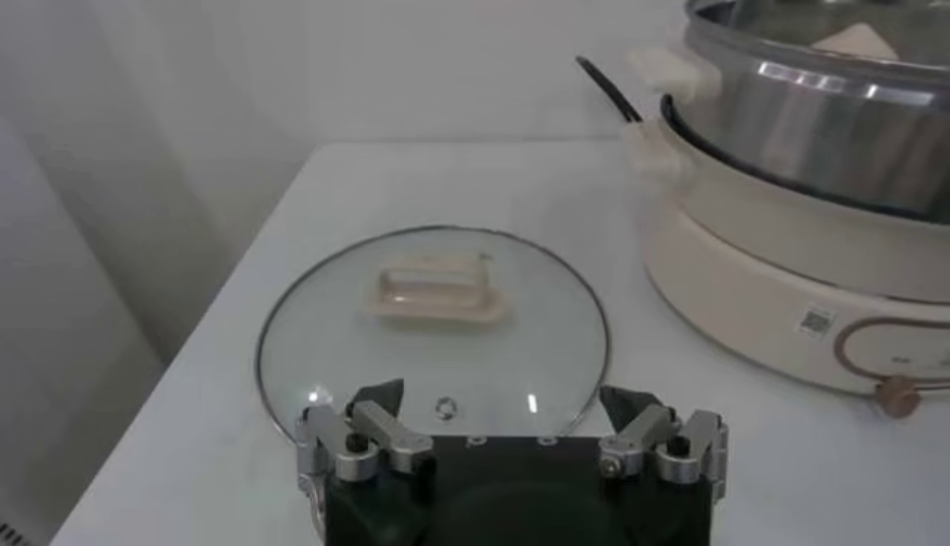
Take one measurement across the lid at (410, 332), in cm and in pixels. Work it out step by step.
Actual span: about 28.6 cm
Opposite edges: (261, 336), (608, 328)
Apparent span = sqrt((608 - 261)^2 + (336 - 328)^2) = 347 px
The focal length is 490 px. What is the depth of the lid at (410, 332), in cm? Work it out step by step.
Distance from the camera = focal length * actual span / apparent span = 490 * 28.6 / 347 = 40.4 cm
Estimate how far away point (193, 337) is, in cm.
41.1
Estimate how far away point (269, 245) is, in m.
0.510
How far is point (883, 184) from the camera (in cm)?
25.2
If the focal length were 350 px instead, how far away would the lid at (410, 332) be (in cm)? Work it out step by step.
Distance from the camera = focal length * actual span / apparent span = 350 * 28.6 / 347 = 28.8 cm
